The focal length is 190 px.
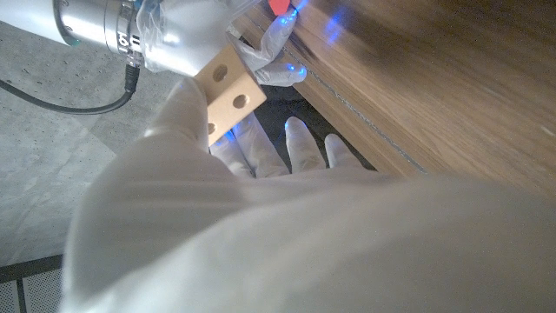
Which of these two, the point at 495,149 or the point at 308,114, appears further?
the point at 308,114

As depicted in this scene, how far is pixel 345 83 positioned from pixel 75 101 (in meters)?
0.897

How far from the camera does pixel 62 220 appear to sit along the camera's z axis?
99.5 cm

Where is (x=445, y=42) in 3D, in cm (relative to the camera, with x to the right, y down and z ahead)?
(10.2, -6.5, 11.5)

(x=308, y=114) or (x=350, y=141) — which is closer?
(x=350, y=141)

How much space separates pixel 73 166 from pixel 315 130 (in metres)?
1.030

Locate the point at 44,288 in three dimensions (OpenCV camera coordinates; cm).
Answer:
(-122.5, 62.2, 103.6)

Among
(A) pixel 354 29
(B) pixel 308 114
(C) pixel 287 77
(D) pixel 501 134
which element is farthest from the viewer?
(B) pixel 308 114

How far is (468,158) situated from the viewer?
17.6 cm

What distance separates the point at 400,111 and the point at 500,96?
0.104m

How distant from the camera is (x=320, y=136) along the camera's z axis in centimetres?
61.6

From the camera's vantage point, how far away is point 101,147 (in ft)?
2.794

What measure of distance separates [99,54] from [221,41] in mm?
686

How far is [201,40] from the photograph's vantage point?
211 mm

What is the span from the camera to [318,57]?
29.7 centimetres

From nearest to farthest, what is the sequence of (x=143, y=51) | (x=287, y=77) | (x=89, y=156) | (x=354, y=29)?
(x=354, y=29) → (x=143, y=51) → (x=287, y=77) → (x=89, y=156)

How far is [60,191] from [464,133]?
1.347m

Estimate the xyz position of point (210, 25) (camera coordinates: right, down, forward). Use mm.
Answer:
(-67, -132, 204)

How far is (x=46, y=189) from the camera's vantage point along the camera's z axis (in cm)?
83.7

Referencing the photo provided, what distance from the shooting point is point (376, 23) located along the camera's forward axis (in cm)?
14.9

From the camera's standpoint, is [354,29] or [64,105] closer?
[354,29]

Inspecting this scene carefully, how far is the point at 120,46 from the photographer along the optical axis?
0.712 ft

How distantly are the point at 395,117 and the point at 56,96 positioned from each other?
3.171 feet
